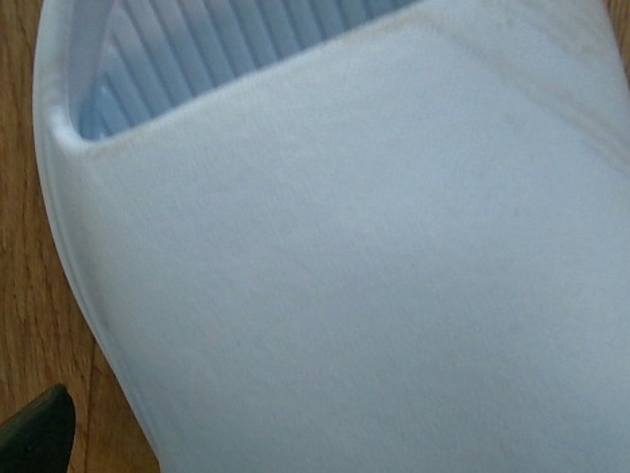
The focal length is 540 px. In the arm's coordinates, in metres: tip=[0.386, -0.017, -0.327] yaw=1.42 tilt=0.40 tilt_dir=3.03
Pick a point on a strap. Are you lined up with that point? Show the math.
Strap: at (374, 338)
Where the gripper would land: (285, 403)
Gap right in the image ~ 0.007 m
Gap up in the image ~ 0.020 m
Image right, in the arm's axes = (cos(yaw), sin(yaw)) = (cos(1.42), sin(1.42)) = (0.150, 0.989)
Image up, in the arm's axes = (-sin(yaw), cos(yaw)) = (-0.989, 0.150)
Move = gap right * image right + gap up * image up = 0.007 * (0.150, 0.989) + 0.020 * (-0.989, 0.150) = (-0.019, 0.010) m
Target = tip + move = (0.386, -0.017) + (-0.019, 0.010) = (0.367, -0.007) m
Length of the move = sqrt((-0.019)**2 + 0.010**2) = 0.021 m
Lined up (within 0.02 m)? 0.021 >= 0.02, so no
